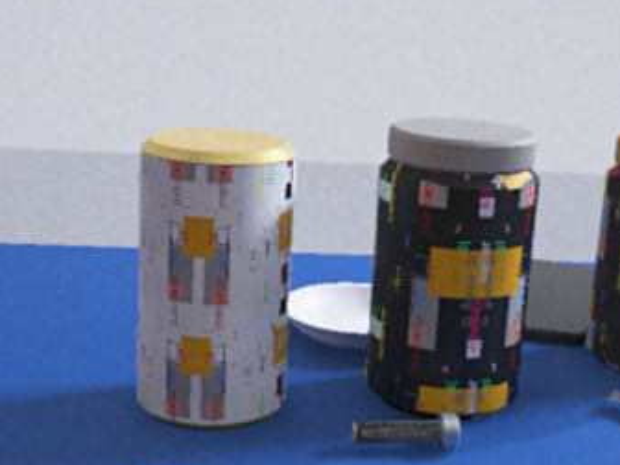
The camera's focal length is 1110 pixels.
What's the camera's distance to point (609, 440) in millimeters? A rough figure will do. 487
What's the range from the camera to point (416, 314) in millimeters? A rough figure will do. 487
Based on this photo, what's the distance between point (152, 266) and point (609, 440) in millimeters? A rough figure will do. 216
From where this photo was taken, how far away is point (233, 242) in millimeters? A rough figure will do. 457
